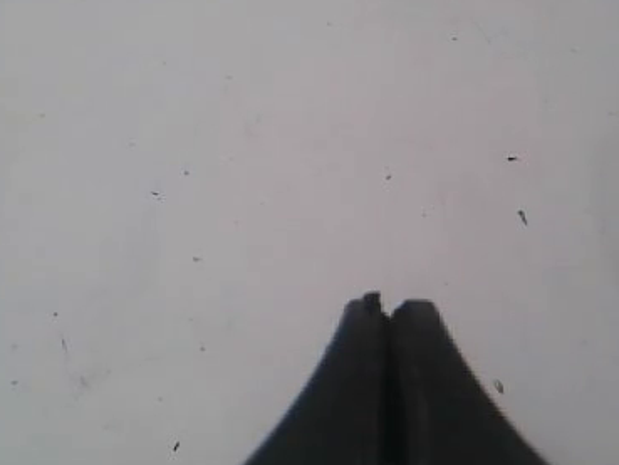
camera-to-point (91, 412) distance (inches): 10.3
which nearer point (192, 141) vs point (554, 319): point (554, 319)
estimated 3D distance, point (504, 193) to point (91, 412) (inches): 6.7
